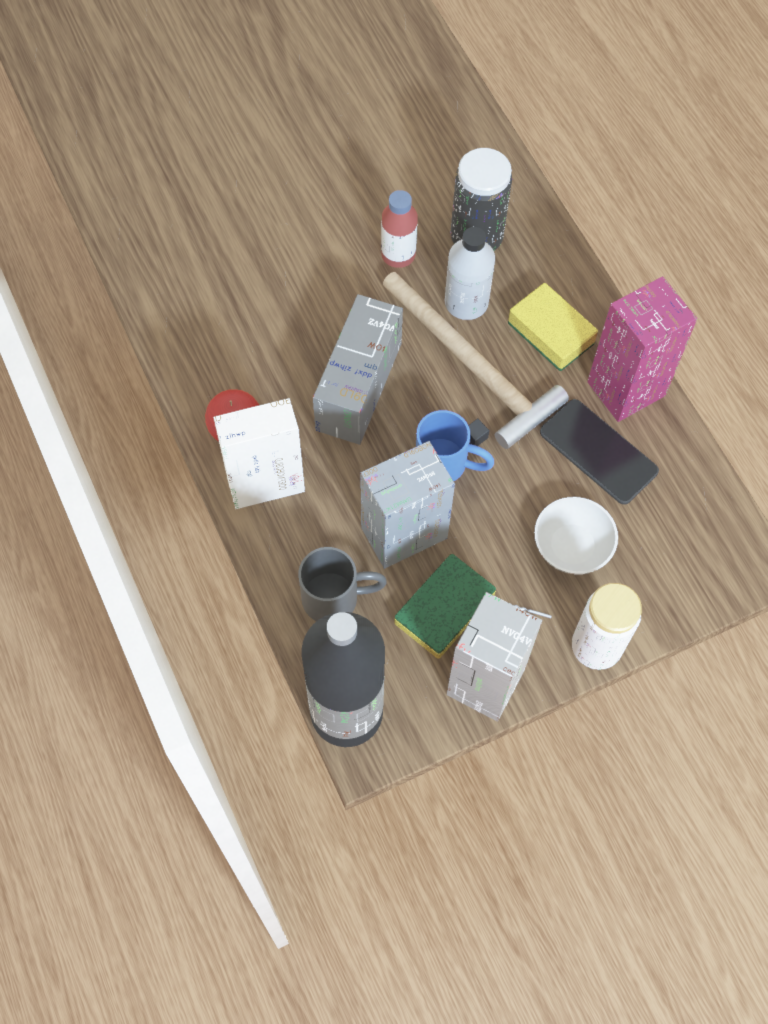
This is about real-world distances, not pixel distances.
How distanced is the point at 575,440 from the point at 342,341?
333 millimetres

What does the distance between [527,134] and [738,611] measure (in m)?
1.691

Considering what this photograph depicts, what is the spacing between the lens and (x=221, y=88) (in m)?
1.998

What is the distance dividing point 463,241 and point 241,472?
418 millimetres

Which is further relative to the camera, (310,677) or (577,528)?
(577,528)

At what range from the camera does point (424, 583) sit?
1647 millimetres

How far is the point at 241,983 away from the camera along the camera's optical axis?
227.4cm

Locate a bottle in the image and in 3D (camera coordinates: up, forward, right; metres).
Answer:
[469, 275], at (0.310, 1.739, 0.112)

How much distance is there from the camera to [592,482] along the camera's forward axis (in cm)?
173.5

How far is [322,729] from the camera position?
5.081 feet

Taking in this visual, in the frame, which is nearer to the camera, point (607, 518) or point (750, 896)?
point (607, 518)

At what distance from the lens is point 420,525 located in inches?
63.47

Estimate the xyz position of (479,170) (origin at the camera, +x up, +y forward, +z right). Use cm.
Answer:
(45.2, 175.5, 12.6)

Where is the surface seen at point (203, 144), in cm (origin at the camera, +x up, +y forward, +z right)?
(54.2, 195.5, -26.6)

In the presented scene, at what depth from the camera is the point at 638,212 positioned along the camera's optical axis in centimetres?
294.5

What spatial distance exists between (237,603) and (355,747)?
100.7 centimetres

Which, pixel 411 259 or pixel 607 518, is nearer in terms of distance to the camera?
pixel 607 518

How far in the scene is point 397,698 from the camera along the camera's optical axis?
63.50 inches

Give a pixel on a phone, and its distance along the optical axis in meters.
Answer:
[599, 451], 1.744 meters
